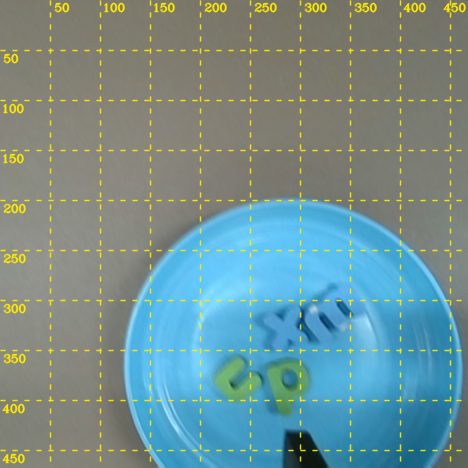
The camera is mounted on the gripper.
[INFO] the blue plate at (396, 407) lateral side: right
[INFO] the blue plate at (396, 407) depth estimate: 12.2 inches
